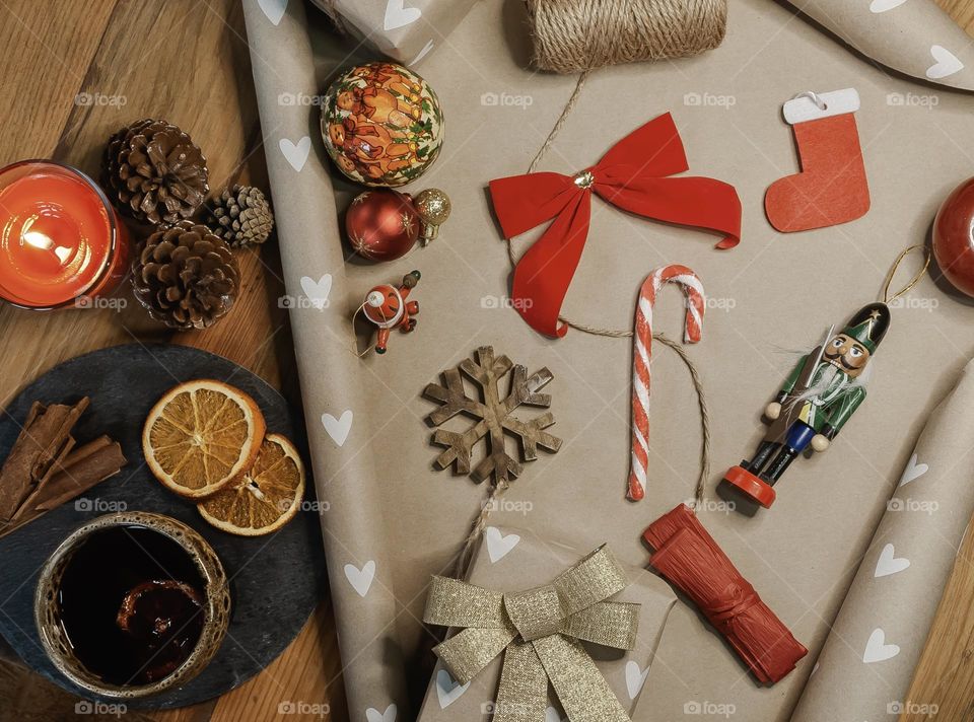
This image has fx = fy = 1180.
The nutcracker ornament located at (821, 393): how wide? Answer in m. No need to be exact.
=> approximately 0.04 m
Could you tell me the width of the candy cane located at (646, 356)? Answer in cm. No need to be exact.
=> approximately 4 cm
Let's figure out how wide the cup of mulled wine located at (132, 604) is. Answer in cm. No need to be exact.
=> approximately 9 cm
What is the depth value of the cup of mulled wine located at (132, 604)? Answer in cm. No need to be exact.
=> approximately 56 cm
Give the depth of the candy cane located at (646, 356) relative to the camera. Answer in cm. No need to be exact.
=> approximately 62 cm
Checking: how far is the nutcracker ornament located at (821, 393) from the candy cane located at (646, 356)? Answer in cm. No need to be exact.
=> approximately 9 cm
